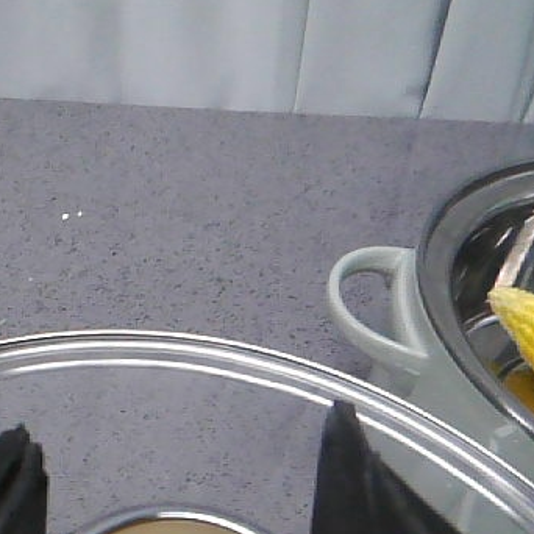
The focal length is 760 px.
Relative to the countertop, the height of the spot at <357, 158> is 0.0 in.
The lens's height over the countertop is 13.2 in.
